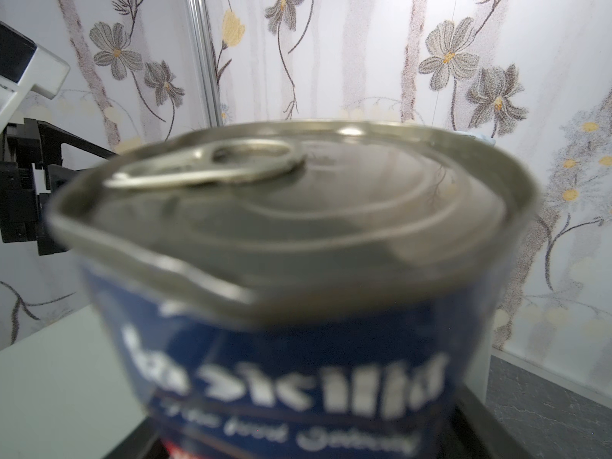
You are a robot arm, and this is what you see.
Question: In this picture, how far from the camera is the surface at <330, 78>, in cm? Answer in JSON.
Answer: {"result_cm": 55.7}

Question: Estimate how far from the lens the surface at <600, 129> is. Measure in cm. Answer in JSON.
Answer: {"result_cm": 35.4}

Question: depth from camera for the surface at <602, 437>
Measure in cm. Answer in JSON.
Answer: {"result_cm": 39.7}

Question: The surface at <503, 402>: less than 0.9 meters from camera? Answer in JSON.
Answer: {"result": true}

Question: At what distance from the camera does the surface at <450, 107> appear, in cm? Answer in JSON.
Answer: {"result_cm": 45.3}

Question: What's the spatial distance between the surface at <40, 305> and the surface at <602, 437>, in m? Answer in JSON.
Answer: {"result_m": 1.062}

